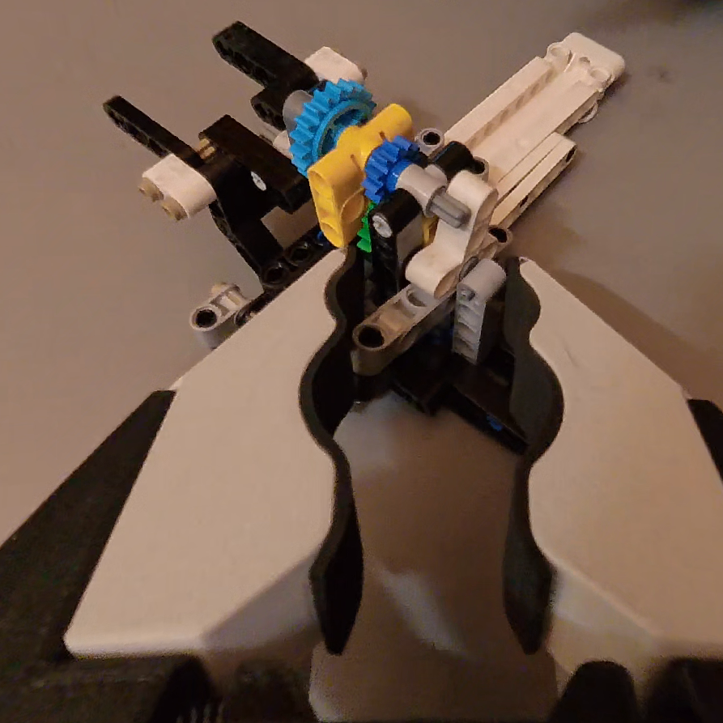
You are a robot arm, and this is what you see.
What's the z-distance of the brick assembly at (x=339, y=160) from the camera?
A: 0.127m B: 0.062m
A
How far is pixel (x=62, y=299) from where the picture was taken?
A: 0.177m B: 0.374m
A
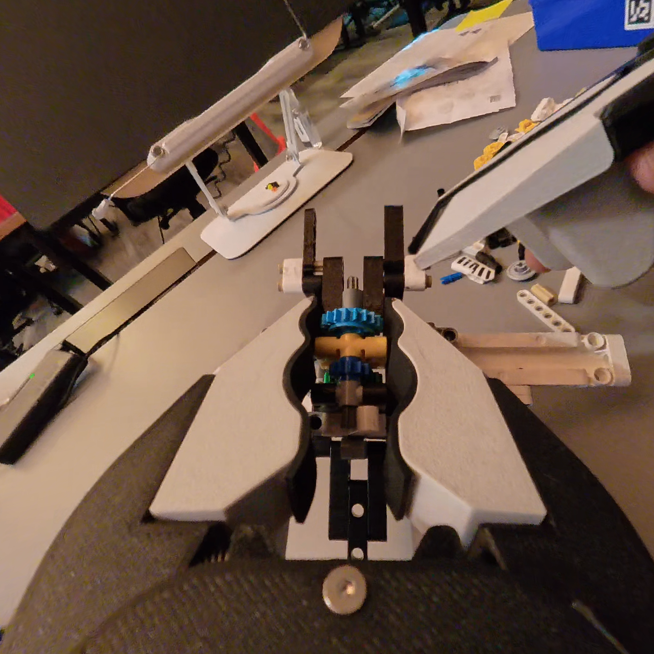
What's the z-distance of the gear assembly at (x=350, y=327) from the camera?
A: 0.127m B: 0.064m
A
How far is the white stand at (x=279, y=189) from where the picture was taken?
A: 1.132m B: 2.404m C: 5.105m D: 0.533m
D
